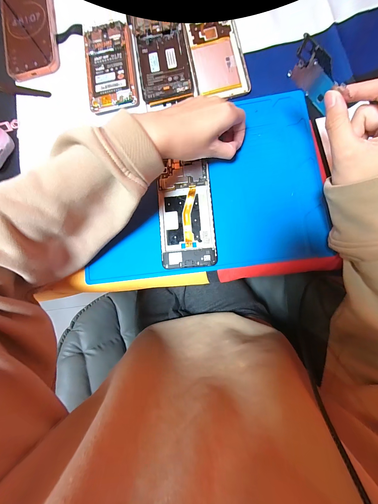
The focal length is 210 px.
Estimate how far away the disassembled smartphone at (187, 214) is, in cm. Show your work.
Opposite edges: (180, 161), (187, 268)
Physical size parallel to the image plane ≈ 14.2 cm
Apparent size = √((187 − 180)² + (268 − 161)²) = 107 px
Depth = focal length × physical size / apparent size = 210 × 14.2 / 107 = 27.9 cm
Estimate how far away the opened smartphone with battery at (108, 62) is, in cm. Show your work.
Opposite edges: (105, 23), (115, 111)
Physical size parallel to the image plane ≈ 13.1 cm
Apparent size = √((115 − 105)² + (111 − 23)²) = 89 px
Depth = focal length × physical size / apparent size = 210 × 13.1 / 89 = 30.9 cm
